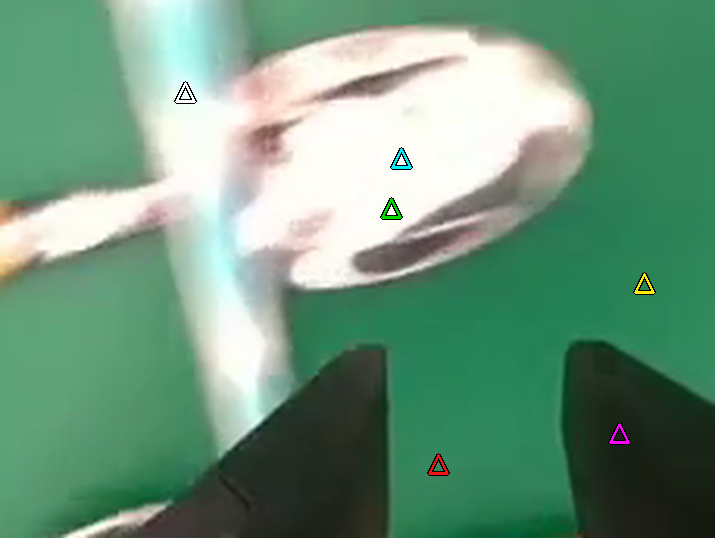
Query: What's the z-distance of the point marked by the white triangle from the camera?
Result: 17.0 centimetres
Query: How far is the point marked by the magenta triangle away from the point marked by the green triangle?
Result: 8.5 centimetres
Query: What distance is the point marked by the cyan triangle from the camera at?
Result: 16.2 centimetres
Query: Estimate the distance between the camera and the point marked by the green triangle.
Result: 16.6 centimetres
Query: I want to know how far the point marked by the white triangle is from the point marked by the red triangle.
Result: 7.9 centimetres
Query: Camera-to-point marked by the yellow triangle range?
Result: 17.9 centimetres
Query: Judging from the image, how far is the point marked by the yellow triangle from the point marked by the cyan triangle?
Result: 5.1 centimetres
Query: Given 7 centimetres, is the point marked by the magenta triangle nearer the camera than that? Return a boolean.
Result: False
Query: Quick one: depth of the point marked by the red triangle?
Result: 18.3 centimetres
